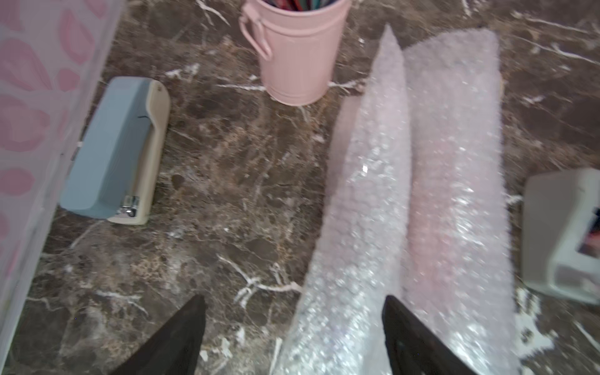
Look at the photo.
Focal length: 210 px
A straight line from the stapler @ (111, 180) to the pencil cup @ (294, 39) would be 7.8 inches long.
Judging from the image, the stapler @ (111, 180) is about 5.4 inches long.
